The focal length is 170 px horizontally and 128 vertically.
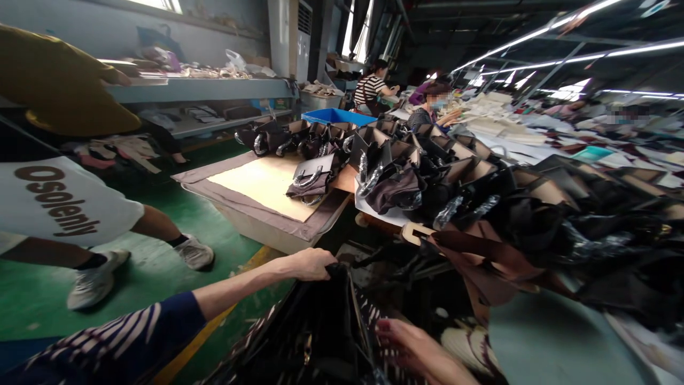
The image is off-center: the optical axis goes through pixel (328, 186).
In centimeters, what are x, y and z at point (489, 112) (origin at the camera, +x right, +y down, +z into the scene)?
(191.0, -115.9, 196.7)

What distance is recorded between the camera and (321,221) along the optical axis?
0.536 m

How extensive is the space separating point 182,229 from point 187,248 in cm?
34.8

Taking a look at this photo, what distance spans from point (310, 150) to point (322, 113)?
3.036 feet

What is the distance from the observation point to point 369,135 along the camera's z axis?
2.001ft

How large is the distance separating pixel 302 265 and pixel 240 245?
0.953 meters

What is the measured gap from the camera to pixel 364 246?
1.067 m

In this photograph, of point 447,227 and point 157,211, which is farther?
point 157,211

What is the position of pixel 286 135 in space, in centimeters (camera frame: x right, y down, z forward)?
(-19.9, -31.1, 77.7)

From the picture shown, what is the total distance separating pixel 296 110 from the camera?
2766 millimetres

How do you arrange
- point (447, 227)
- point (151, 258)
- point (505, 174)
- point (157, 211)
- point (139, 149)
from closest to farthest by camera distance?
1. point (447, 227)
2. point (505, 174)
3. point (157, 211)
4. point (151, 258)
5. point (139, 149)

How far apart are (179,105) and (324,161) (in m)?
2.190

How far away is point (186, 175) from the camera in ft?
2.069

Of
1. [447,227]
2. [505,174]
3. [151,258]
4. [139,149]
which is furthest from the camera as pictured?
[139,149]

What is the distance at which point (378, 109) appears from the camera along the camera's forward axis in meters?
2.232

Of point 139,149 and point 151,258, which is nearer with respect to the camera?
point 151,258

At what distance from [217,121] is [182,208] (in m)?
1.391

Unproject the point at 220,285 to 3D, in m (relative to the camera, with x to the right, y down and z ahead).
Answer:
(-0.143, 0.175, 0.219)

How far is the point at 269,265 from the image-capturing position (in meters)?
0.252

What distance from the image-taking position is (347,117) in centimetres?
161.3

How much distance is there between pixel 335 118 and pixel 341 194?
4.269 ft

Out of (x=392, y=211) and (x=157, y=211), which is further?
(x=157, y=211)

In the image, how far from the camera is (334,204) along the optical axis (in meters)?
0.609
